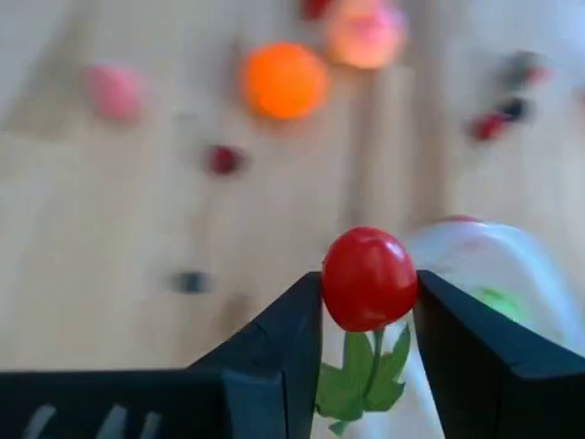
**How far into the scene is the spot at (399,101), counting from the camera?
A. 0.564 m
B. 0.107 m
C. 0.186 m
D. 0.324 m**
D. 0.324 m

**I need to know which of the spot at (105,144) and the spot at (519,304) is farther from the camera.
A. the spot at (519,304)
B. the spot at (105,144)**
A. the spot at (519,304)

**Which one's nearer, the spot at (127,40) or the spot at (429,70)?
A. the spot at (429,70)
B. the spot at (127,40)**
B. the spot at (127,40)

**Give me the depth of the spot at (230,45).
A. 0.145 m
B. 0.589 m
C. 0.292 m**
C. 0.292 m

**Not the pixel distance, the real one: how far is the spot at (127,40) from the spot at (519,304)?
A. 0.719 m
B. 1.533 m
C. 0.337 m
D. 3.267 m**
C. 0.337 m

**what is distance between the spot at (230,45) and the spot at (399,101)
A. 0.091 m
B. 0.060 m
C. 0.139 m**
C. 0.139 m

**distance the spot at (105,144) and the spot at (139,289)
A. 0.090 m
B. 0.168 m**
A. 0.090 m

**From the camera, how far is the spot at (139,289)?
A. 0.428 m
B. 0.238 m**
B. 0.238 m

